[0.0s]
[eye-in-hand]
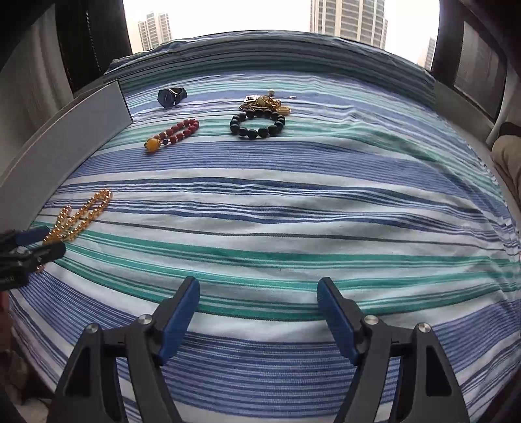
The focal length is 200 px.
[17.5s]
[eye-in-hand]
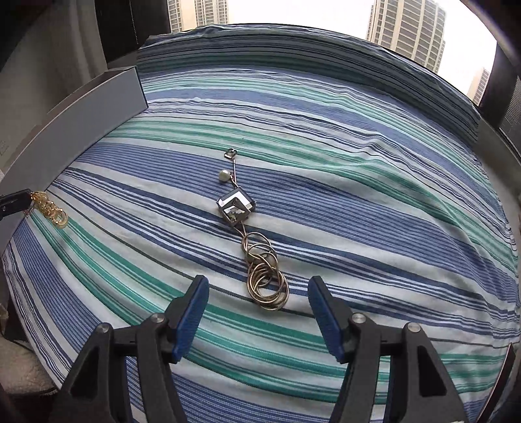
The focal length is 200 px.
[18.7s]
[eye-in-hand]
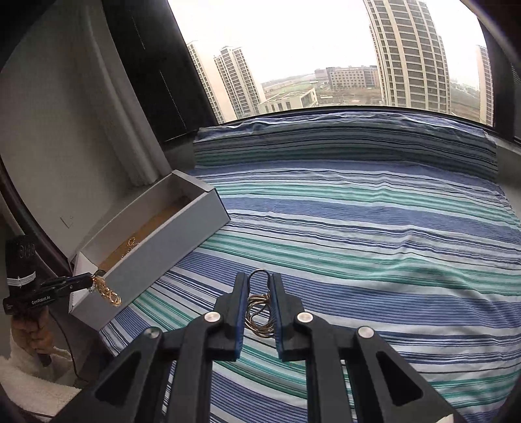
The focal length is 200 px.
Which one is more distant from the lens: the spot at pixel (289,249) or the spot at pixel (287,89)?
The spot at pixel (287,89).
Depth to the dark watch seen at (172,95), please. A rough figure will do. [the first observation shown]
30 cm.
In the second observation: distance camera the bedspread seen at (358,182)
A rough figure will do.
18 cm.
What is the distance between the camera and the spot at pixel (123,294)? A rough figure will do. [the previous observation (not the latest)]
13 cm.
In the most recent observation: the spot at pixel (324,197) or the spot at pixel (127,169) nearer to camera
The spot at pixel (324,197).
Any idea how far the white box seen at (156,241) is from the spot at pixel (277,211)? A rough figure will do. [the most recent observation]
29 cm.
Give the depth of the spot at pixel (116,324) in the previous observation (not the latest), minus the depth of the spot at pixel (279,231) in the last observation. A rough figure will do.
-31 cm.
